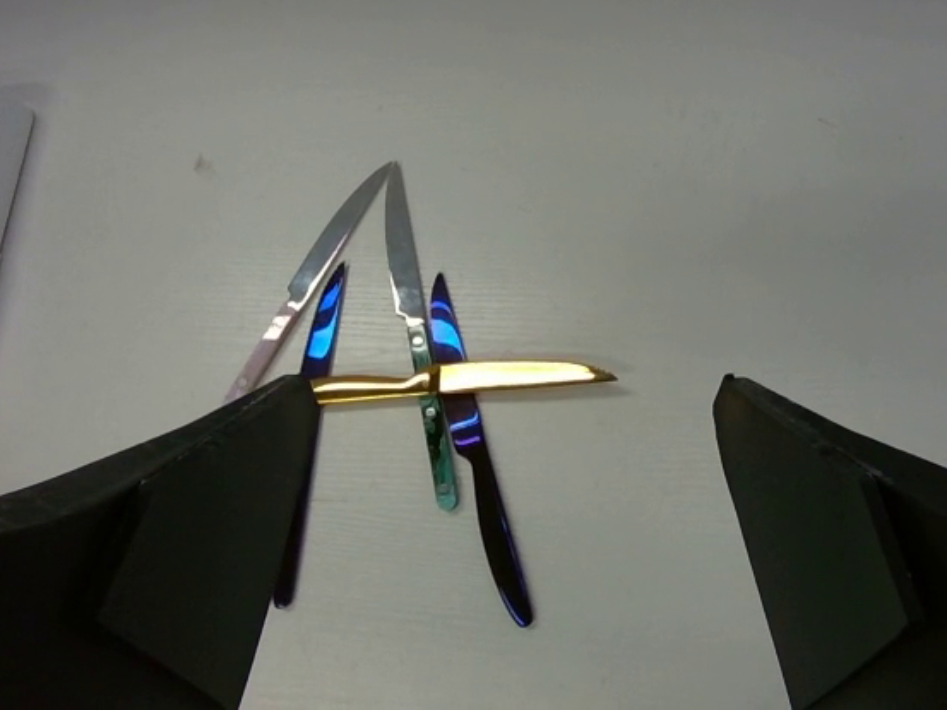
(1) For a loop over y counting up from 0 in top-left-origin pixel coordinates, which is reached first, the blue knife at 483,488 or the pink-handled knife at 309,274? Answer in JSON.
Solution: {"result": "the pink-handled knife"}
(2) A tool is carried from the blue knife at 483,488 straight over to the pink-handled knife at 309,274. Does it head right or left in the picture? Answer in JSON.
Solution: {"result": "left"}
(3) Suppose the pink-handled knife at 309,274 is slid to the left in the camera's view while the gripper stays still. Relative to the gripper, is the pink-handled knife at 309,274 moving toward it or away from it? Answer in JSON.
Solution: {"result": "away from it"}
